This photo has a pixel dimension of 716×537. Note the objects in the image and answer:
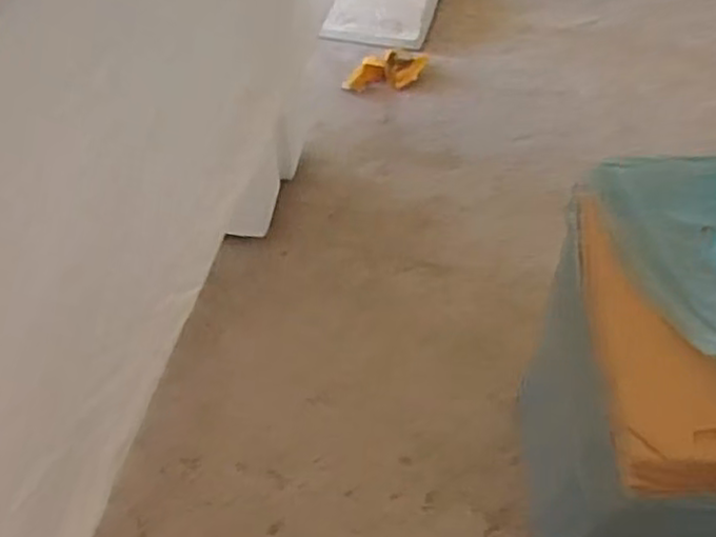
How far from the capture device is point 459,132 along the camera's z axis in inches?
58.53

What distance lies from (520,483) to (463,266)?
0.39 metres

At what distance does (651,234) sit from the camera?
1.837 ft

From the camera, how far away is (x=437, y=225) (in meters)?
1.34

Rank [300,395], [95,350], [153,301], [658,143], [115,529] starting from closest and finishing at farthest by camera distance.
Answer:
[95,350], [153,301], [115,529], [300,395], [658,143]

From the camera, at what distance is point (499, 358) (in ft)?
3.89

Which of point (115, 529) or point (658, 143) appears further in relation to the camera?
point (658, 143)

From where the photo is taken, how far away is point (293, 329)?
121.4 centimetres

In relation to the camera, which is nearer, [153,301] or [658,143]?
[153,301]

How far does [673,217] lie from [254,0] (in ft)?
1.95

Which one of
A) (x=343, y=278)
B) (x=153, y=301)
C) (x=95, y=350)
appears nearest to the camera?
(x=95, y=350)

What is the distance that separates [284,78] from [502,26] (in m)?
0.91

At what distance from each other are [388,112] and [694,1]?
0.83 meters

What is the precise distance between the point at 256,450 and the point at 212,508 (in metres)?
0.10

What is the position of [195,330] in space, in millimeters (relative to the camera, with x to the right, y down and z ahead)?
(-252, 95, 1190)

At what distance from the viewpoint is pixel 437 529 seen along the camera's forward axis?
1000 millimetres

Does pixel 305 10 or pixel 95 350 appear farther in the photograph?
pixel 305 10

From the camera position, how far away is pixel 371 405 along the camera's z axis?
3.695 ft

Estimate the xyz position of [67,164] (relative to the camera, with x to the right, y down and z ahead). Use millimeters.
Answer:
(-232, -83, 616)

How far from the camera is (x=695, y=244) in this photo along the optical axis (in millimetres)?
550

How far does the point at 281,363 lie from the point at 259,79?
0.43 metres

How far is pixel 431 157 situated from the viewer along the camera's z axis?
57.07 inches

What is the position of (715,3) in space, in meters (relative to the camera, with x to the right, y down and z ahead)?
(0.817, -0.606, 1.735)
